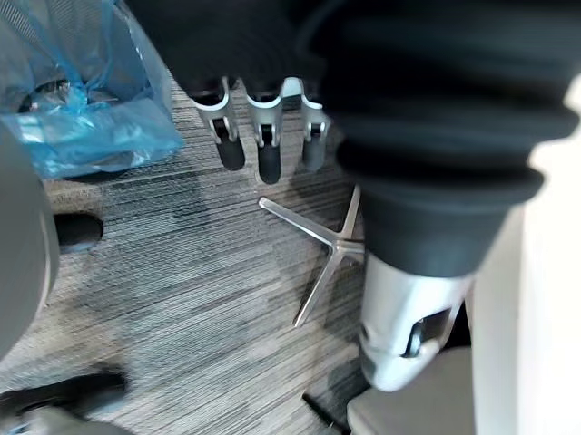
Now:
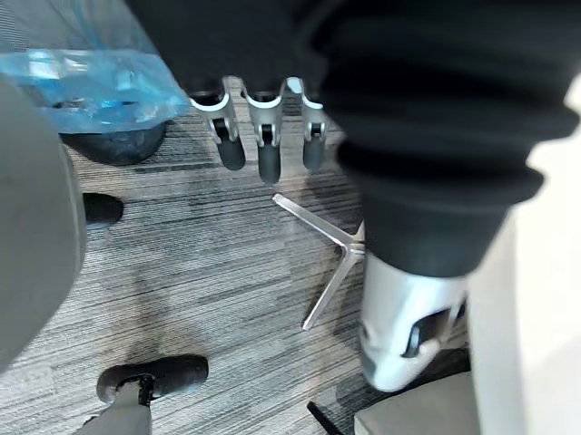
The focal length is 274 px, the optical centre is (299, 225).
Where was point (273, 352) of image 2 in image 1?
[267, 351]
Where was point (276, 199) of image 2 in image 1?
[261, 203]
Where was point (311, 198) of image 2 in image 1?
[296, 199]
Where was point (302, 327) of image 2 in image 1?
[294, 325]
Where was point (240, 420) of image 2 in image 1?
[239, 419]
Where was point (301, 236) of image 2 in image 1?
[288, 237]
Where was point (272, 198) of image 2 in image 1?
[258, 202]
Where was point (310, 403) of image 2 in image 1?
[304, 395]
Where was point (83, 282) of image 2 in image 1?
[71, 306]
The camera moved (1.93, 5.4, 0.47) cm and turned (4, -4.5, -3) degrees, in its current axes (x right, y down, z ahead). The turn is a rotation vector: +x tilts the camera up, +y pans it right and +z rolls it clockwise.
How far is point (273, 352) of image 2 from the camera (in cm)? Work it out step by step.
Match in image 1: (267, 351)
Lens distortion: small
With the camera's turn undone = (267, 351) rotated by (-4, 4.5, 3) degrees = (281, 373)
Parallax in y = 373 - 352 = 21 px
Pixels from centre = 373 - 225 = 148 px
Depth = (focal length * move down - pixels from centre * move ahead) / parallax = (274 * 5.4 - 148 * 0.47) / 21 = (1479.6 - 69.56) / 21 = 1410.04 / 21 = 67.1 cm
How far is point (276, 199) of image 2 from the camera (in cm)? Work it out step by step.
Match in image 1: (261, 203)
Lens distortion: small
With the camera's turn undone = (261, 203) rotated by (-4, 4.5, 3) degrees = (284, 221)
Parallax in y = 221 - 199 = 22 px
Pixels from centre = 221 - 225 = -4 px
Depth = (focal length * move down - pixels from centre * move ahead) / parallax = (274 * 5.4 - (-4) * 0.47) / 22 = (1479.6 - (-1.88)) / 22 = 1481.48 / 22 = 67.3 cm
